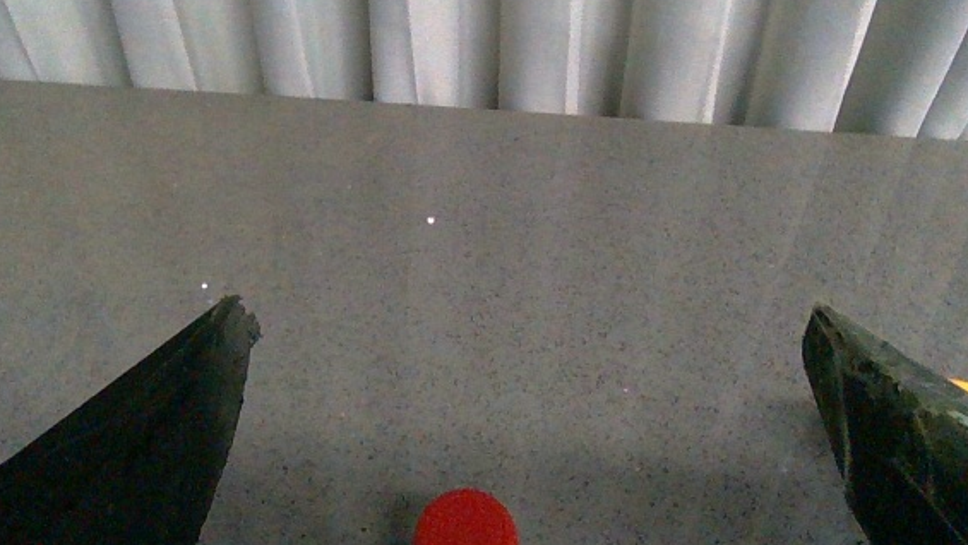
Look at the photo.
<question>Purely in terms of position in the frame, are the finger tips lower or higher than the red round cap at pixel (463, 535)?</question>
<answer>higher</answer>
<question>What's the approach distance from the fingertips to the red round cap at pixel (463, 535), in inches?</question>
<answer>2.8 in</answer>
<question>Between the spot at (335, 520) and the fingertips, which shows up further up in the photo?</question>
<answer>the fingertips</answer>
